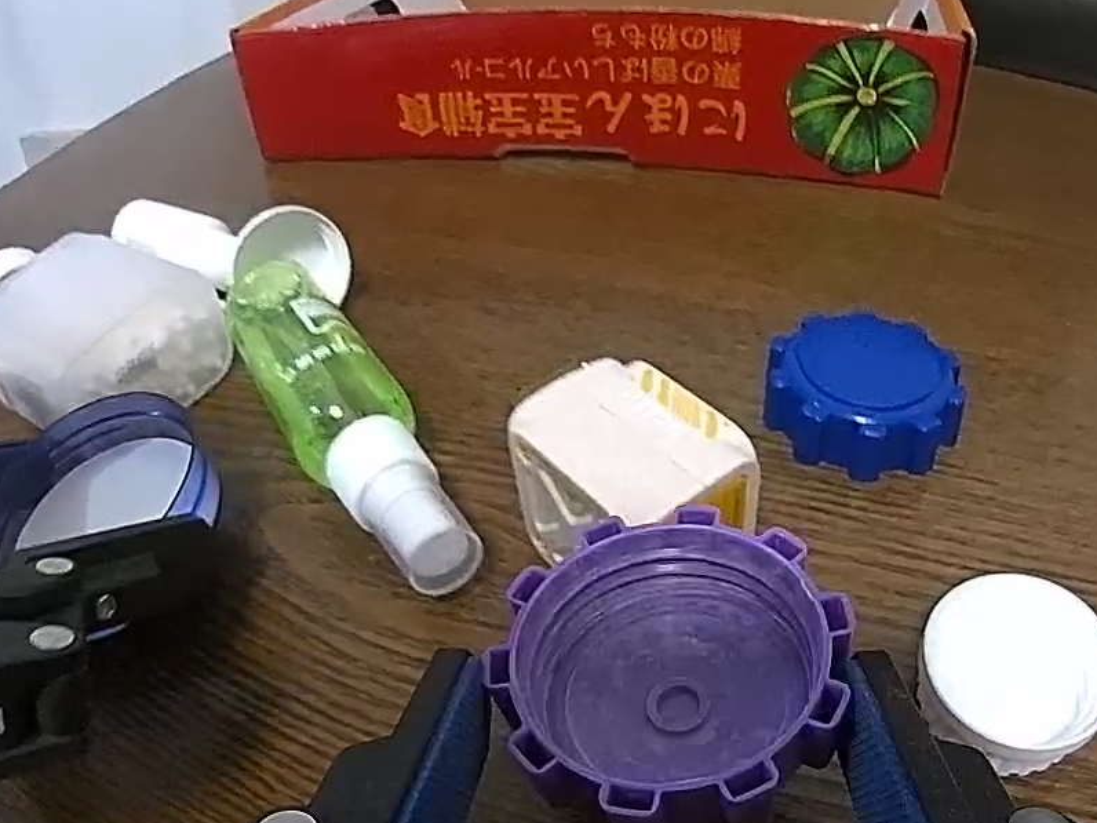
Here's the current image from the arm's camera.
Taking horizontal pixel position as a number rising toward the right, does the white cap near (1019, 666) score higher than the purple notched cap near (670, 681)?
yes
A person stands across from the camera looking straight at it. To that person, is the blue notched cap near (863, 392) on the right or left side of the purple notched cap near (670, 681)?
left
